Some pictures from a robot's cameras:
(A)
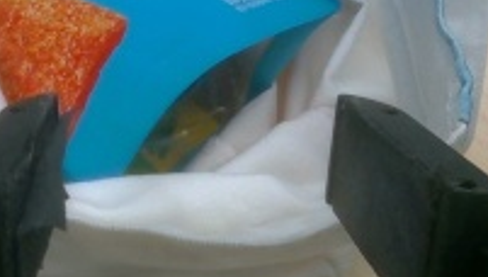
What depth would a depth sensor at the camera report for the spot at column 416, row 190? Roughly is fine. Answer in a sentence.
The camera is separated from the spot at column 416, row 190 by 82 mm.
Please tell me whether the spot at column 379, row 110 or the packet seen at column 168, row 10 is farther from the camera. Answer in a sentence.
Comparing the packet seen at column 168, row 10 and the spot at column 379, row 110, the more distant object is the packet seen at column 168, row 10.
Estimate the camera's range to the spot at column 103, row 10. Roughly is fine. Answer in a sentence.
Looking through the camera, the spot at column 103, row 10 is about 184 mm away.
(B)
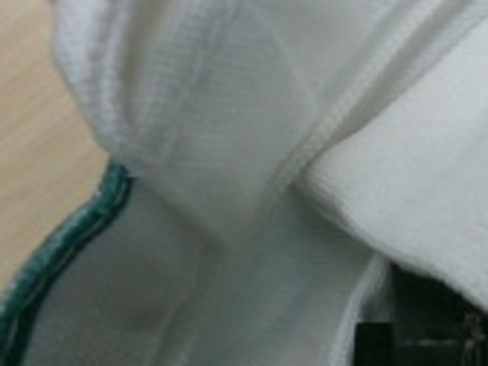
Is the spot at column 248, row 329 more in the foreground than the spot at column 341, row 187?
no
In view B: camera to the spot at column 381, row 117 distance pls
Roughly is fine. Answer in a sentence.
Seen from the camera, the spot at column 381, row 117 lies at a depth of 138 mm.
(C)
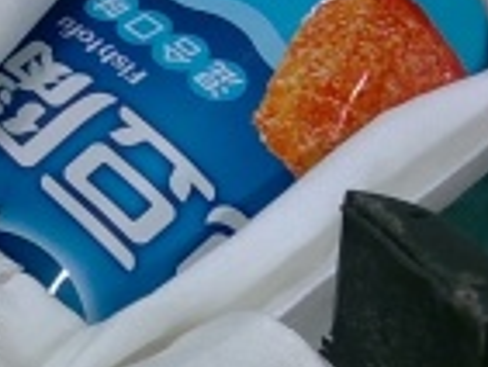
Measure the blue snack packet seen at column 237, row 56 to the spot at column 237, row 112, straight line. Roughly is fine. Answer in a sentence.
The 3D distance between the blue snack packet seen at column 237, row 56 and the spot at column 237, row 112 comes to 20 mm.
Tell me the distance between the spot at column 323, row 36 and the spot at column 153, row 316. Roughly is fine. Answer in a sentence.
The segment joining the spot at column 323, row 36 and the spot at column 153, row 316 has a length of 120 mm.
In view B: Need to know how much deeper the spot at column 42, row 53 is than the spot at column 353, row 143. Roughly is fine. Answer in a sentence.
The additional distance from the camera to the spot at column 42, row 53, beyond the spot at column 353, row 143, is 109 mm.
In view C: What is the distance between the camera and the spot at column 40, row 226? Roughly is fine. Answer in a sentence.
From the lens, the spot at column 40, row 226 is about 198 mm away.
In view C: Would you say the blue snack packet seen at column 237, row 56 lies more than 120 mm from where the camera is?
yes
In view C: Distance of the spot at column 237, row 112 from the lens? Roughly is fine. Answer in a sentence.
Seen from the camera, the spot at column 237, row 112 lies at a depth of 224 mm.
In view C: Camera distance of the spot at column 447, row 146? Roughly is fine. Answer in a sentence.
The z-distance from the camera to the spot at column 447, row 146 is 216 mm.
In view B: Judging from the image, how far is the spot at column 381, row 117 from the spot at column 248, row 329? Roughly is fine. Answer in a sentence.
The estimated distance from the spot at column 248, row 329 to the spot at column 381, row 117 is 68 mm.
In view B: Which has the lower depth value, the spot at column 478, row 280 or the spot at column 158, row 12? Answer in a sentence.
Of the spot at column 478, row 280 and the spot at column 158, row 12, the one in front from the camera's view is the spot at column 478, row 280.
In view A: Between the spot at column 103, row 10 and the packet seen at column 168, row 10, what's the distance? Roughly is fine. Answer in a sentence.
The real-world distance between the spot at column 103, row 10 and the packet seen at column 168, row 10 is approximately 24 mm.
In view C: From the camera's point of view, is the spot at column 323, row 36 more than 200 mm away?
yes
